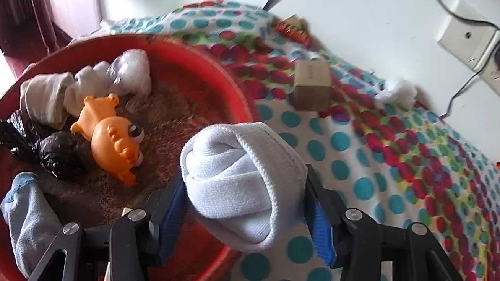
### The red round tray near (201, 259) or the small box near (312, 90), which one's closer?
red round tray

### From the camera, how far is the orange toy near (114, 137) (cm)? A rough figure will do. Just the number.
16

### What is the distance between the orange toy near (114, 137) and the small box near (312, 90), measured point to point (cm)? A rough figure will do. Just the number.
20

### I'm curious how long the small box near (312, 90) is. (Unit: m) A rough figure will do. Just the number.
0.06

